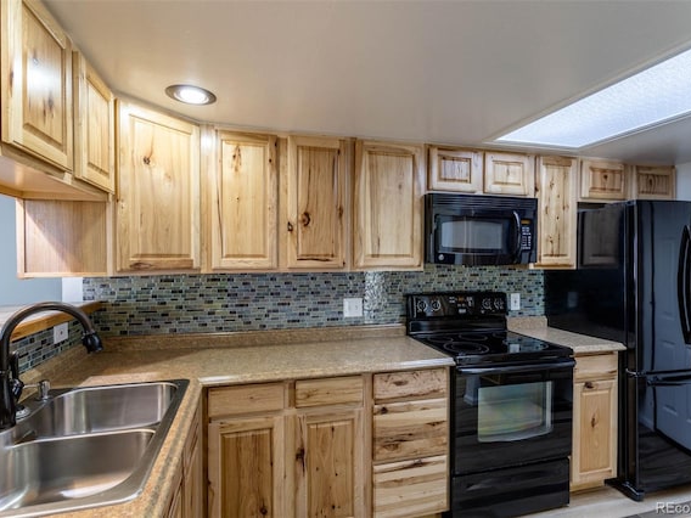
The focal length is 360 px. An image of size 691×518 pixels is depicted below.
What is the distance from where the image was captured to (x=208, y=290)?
82.9 inches

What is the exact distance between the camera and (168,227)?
1715 millimetres

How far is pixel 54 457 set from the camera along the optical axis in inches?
44.3

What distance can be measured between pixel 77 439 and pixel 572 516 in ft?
8.07

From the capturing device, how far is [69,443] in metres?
1.13

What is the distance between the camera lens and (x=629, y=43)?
3.83 ft

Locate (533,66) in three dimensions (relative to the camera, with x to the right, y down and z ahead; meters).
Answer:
(0.69, -0.71, 1.32)

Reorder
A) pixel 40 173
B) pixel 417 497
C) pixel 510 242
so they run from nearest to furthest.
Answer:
1. pixel 40 173
2. pixel 417 497
3. pixel 510 242

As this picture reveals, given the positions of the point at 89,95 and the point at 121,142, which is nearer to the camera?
the point at 89,95

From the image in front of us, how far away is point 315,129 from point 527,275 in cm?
188

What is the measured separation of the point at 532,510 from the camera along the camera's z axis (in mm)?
1999

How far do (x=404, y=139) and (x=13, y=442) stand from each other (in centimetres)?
213

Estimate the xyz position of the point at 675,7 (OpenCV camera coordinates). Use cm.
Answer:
(92, -70, 101)

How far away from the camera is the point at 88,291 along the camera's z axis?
195cm

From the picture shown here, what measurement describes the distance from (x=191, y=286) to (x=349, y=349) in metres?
0.98

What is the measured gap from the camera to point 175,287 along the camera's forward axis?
6.75 feet

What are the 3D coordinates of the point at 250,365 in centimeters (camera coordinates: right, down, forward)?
(-47, 52, 176)

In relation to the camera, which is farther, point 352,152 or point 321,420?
point 352,152

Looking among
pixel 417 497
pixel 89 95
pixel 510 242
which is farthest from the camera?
pixel 510 242

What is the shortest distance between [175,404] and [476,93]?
1.72m

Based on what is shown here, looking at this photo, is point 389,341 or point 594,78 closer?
point 594,78

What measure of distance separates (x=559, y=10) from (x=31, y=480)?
208cm

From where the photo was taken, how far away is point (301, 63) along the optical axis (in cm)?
130
